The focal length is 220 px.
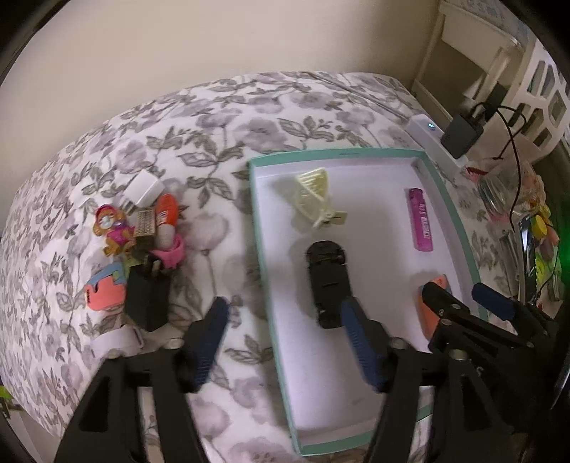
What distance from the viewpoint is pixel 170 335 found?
0.182 meters

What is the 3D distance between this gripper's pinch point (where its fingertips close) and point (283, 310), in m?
0.065

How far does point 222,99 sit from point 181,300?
1.068ft

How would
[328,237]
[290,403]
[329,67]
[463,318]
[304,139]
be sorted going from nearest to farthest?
[463,318] < [290,403] < [328,237] < [304,139] < [329,67]

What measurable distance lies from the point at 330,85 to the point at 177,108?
28.5cm

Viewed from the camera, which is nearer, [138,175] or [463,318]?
[463,318]

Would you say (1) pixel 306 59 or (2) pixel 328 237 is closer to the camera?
(2) pixel 328 237

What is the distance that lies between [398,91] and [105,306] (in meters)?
0.615

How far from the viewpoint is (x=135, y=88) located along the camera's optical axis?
0.979 ft

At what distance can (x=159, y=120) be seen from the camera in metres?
0.296

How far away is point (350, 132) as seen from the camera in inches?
10.85

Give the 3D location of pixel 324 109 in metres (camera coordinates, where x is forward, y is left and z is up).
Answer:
(0.294, -0.063, 0.214)

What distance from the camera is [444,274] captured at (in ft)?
0.594

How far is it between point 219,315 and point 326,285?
3.88 inches

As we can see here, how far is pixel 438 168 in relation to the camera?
0.259 m

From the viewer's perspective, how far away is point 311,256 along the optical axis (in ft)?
0.601

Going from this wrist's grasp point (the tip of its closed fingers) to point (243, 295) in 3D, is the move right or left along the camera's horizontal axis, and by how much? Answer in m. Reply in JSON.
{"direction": "left", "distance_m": 0.038}

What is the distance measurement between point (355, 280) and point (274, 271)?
0.077m

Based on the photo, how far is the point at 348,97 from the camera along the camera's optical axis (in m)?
0.309

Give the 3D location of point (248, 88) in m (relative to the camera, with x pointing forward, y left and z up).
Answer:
(0.319, 0.064, 0.284)

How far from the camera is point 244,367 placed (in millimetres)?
174

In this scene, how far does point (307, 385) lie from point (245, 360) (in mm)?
60

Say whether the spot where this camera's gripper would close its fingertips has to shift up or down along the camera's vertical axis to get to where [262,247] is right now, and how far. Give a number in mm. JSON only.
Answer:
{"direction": "up", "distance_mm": 33}

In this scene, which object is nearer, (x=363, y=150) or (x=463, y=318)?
(x=463, y=318)

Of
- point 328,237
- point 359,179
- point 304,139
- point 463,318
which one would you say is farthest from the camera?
point 304,139

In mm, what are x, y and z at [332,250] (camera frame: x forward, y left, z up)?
(185, -42, -5)

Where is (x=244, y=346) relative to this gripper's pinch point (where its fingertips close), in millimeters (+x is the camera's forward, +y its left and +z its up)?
(51, 36, -58)
